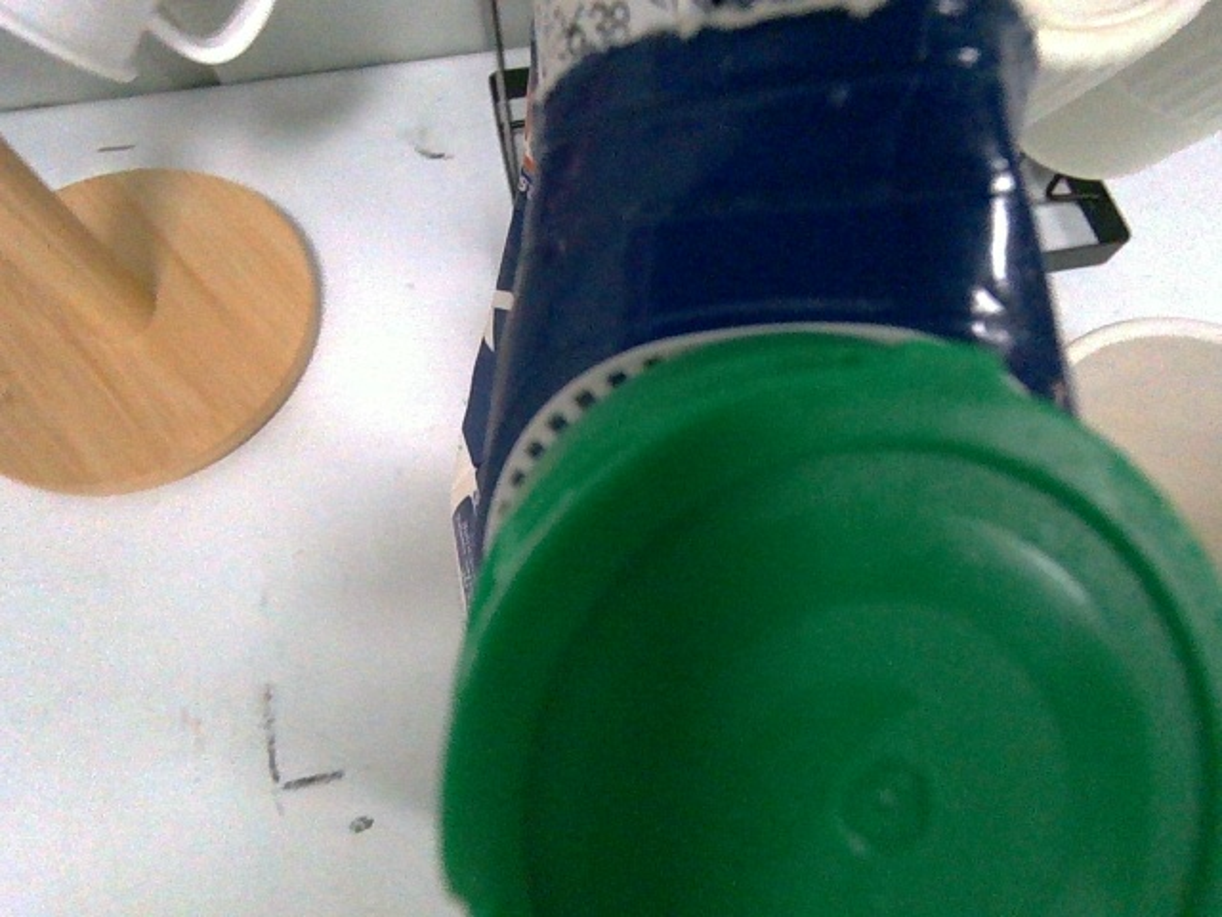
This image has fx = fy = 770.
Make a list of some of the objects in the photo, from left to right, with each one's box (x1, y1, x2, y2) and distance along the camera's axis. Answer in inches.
- wooden mug stand: [0, 139, 319, 495]; 10.3 in
- black wire rack: [489, 0, 1130, 271]; 12.0 in
- white mug: [1067, 319, 1222, 573]; 8.1 in

